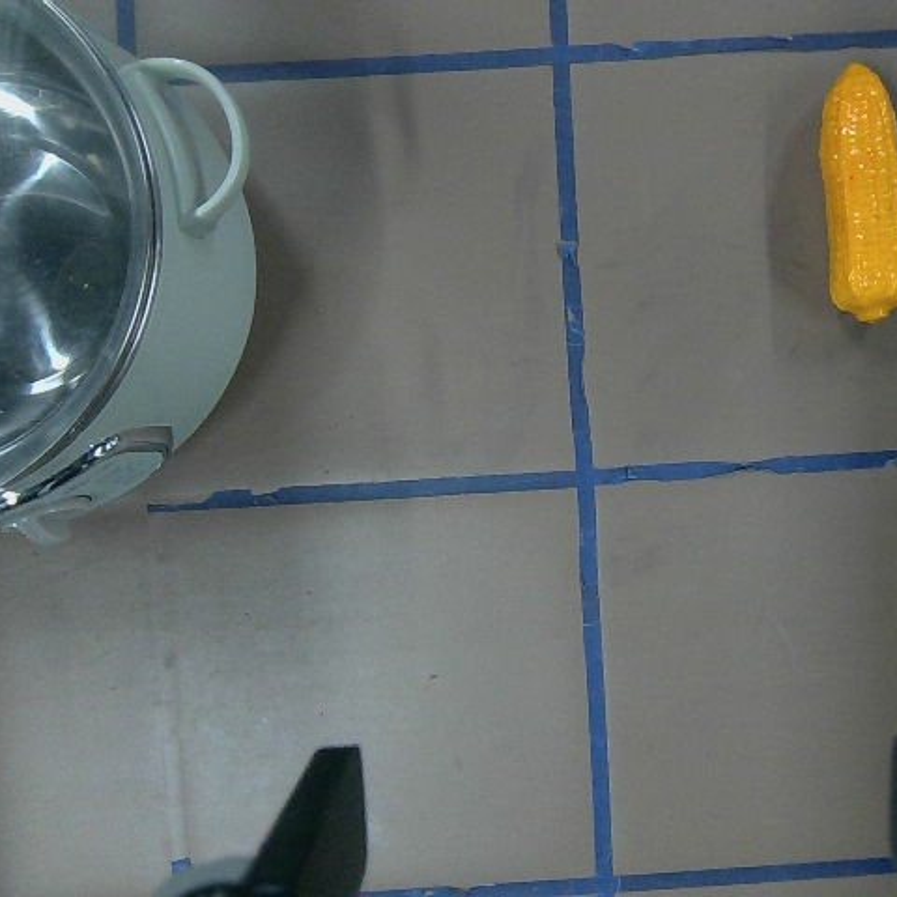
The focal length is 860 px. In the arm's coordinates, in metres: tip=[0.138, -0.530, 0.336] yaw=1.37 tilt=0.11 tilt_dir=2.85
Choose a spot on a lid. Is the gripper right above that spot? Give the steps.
Lid: at (56, 234)
Where the gripper would land: (576, 562)
Gap right in the picture ≈ -0.238 m
Gap up in the picture ≈ 0.167 m
Picture right, in the arm's axes = (cos(yaw), sin(yaw)) = (cos(1.37), sin(1.37)) = (0.199, 0.980)
Picture up, in the arm's axes = (-sin(yaw), cos(yaw)) = (-0.980, 0.199)
Move = gap right × picture right + gap up × picture up = -0.238 × (0.199, 0.980) + 0.167 × (-0.980, 0.199) = (-0.211, -0.200) m
Goal = tip + move = (0.138, -0.530) + (-0.211, -0.200) = (-0.073, -0.730) m
Distance to move = √((-0.211)² + (-0.200)²) = 0.291 m
Lined up (within 0.02 m)? 0.291 ≥ 0.02, so no
